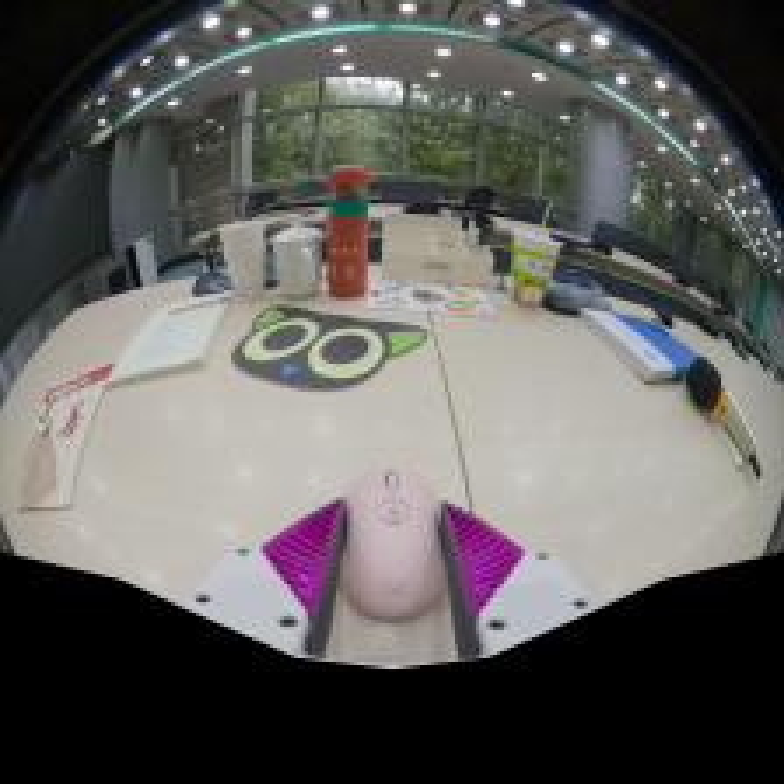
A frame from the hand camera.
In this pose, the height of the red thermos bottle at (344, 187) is 20.1 cm.
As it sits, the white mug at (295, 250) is 10.8 cm tall.
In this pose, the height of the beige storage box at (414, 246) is 10.2 cm.
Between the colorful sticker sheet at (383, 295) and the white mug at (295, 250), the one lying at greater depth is the colorful sticker sheet.
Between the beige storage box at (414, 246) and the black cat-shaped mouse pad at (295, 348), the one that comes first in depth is the black cat-shaped mouse pad.
